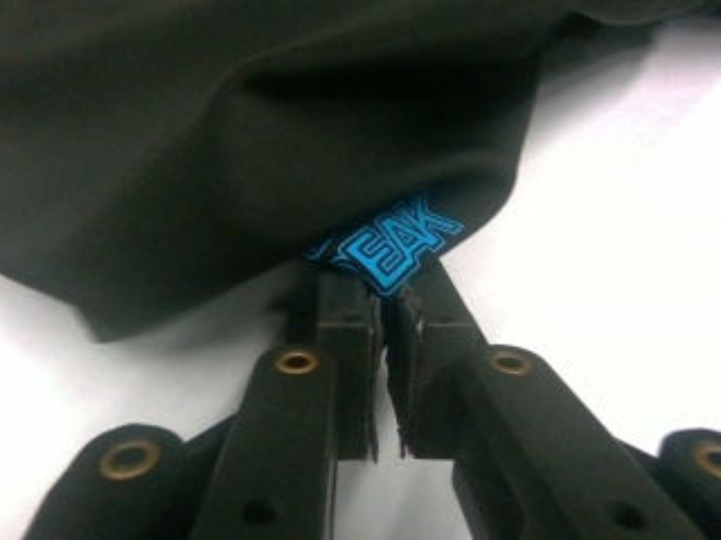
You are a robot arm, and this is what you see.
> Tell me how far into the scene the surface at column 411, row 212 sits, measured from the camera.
10.2 cm
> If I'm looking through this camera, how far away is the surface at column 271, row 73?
9.7 cm
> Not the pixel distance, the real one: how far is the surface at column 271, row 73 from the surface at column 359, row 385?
6.4 cm
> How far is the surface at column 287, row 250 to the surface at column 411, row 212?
2.7 cm
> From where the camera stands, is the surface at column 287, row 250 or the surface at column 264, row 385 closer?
the surface at column 264, row 385
